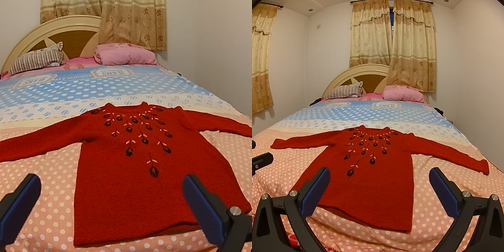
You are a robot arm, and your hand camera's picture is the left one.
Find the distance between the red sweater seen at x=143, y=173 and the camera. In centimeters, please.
35.3 cm
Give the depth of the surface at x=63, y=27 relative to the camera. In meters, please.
1.580 m
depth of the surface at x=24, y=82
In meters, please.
1.066 m
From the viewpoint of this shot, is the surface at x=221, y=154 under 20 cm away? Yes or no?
No
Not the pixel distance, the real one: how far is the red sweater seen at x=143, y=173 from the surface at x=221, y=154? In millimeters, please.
211 mm
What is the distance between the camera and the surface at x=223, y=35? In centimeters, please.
147.8 cm
